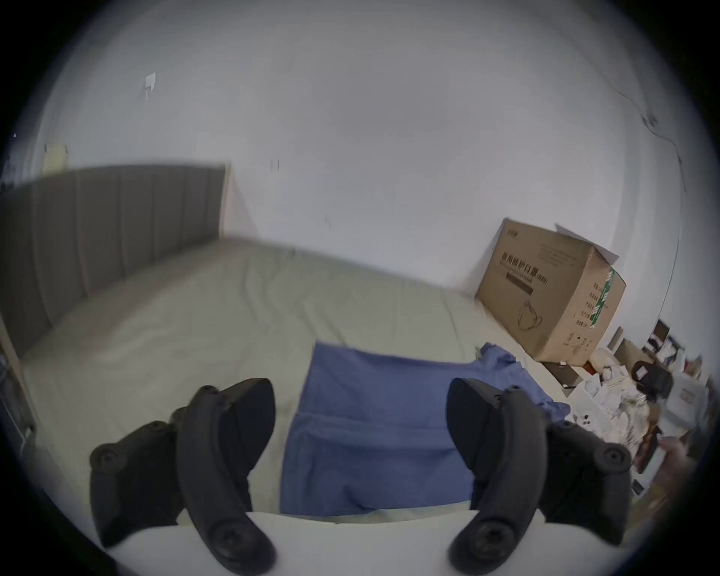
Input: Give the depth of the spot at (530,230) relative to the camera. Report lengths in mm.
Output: 795mm.
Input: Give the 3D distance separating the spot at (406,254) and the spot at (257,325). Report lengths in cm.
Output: 83.4cm.
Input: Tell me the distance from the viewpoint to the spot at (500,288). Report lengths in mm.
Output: 957mm.
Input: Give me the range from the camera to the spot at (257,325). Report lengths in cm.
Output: 45.5cm.
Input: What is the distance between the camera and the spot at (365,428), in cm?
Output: 29.5cm.
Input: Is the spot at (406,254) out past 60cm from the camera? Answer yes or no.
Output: Yes.
